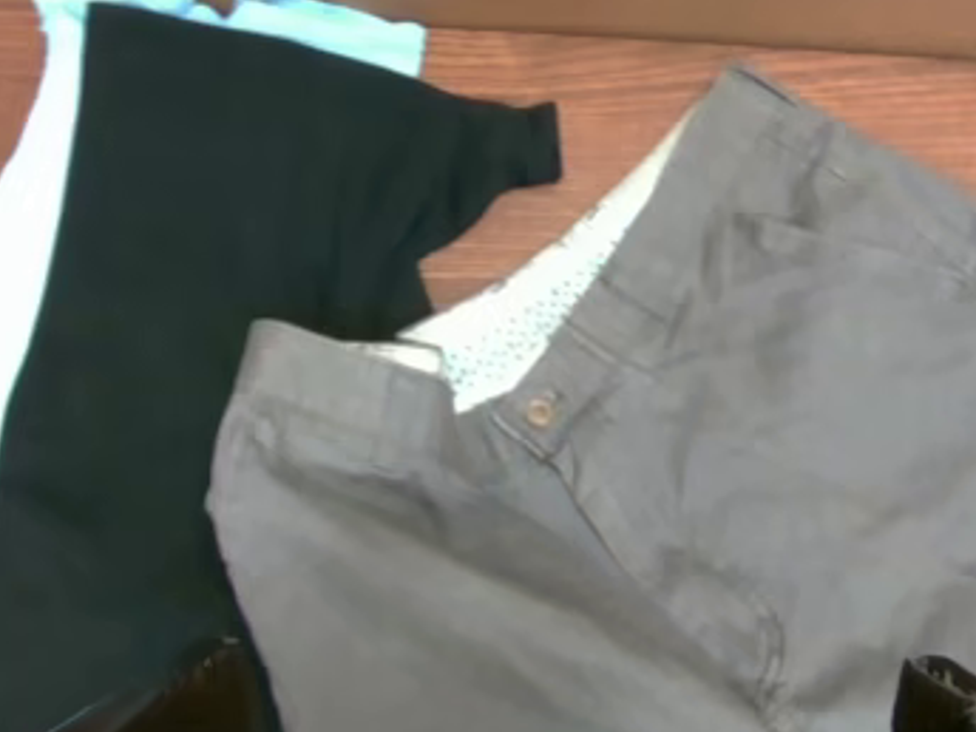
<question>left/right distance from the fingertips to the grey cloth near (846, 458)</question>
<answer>Right 14.9 cm</answer>
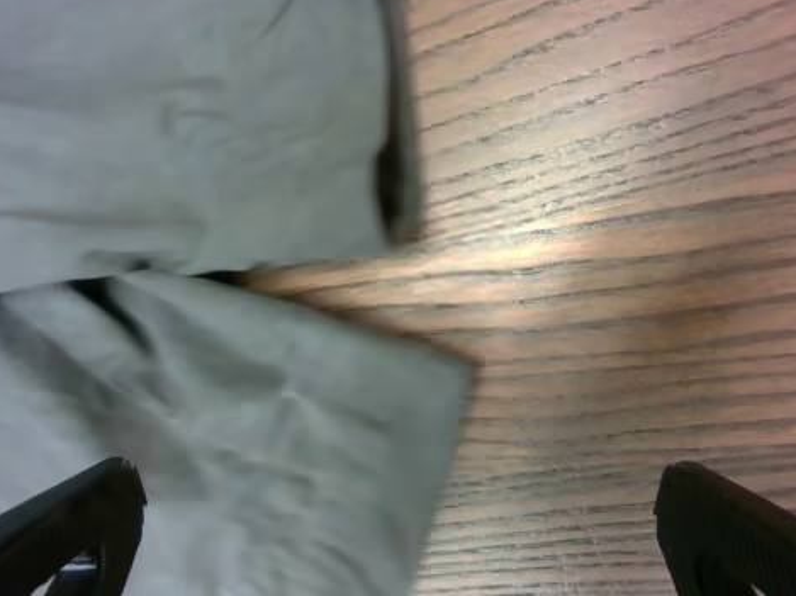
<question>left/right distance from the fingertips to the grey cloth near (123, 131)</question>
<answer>Left 10.3 cm</answer>
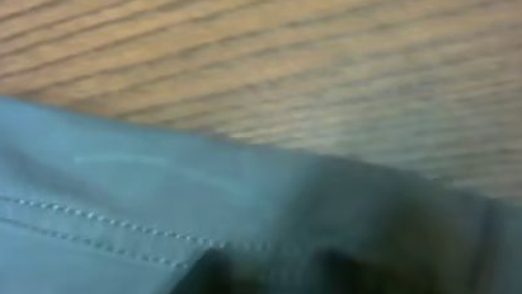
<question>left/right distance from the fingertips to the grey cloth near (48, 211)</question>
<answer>Left 5.7 cm</answer>
